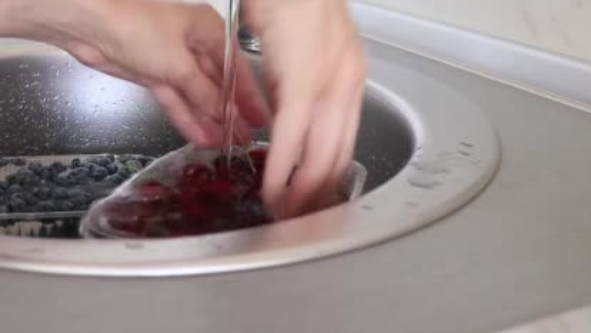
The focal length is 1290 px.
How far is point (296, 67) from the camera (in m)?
0.670
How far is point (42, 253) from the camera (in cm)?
60.7
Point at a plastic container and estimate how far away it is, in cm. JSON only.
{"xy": [194, 195], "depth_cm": 76.9}
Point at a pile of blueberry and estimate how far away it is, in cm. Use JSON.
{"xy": [36, 186], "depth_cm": 90.0}
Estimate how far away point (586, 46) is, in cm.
81.4
